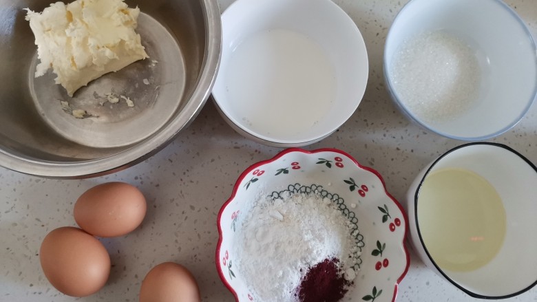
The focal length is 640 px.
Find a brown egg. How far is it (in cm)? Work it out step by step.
Position in the image: (110, 209)
Edges: (74, 215), (146, 204)
Size in pixels = sqrt((146 - 74)^2 + (215 - 204)^2) = 73 px
True size: about 5.4 cm
Distance = focal length * true size / size in pixels = 640 * 5.4 / 73 = 47.3 cm
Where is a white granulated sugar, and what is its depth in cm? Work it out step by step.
Position in the image: (436, 76)
Edges: (409, 40), (462, 111)
Size in pixels = sqrt((462 - 409)^2 + (111 - 40)^2) = 89 px
True size: about 7.6 cm
Distance = focal length * true size / size in pixels = 640 * 7.6 / 89 = 54.7 cm
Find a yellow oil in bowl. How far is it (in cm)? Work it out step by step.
Position in the image: (460, 219)
Edges: (446, 169), (475, 268)
Size in pixels = sqrt((475 - 446)^2 + (268 - 169)^2) = 103 px
True size: about 8.4 cm
Distance = focal length * true size / size in pixels = 640 * 8.4 / 103 = 52.2 cm
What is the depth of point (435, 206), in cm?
52.0
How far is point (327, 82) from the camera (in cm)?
54.0
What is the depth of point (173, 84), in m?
0.534
